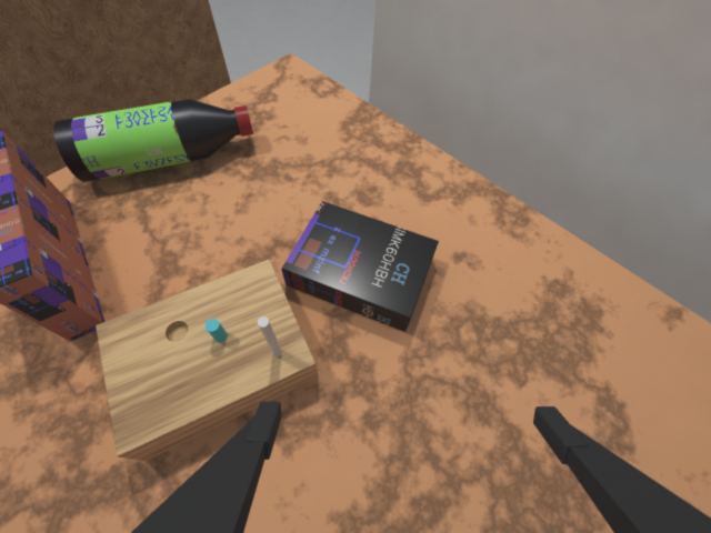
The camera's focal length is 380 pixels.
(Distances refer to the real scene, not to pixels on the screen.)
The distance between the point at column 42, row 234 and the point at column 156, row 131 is 139 mm.
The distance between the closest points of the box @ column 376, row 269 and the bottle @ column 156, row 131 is 124 mm.
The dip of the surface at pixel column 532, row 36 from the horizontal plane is 90 degrees.
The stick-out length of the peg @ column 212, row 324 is 22 mm.
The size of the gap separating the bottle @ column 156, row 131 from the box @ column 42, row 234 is 19 mm.
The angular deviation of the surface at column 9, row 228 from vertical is 90 degrees.
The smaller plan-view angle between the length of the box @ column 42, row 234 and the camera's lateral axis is 59 degrees.
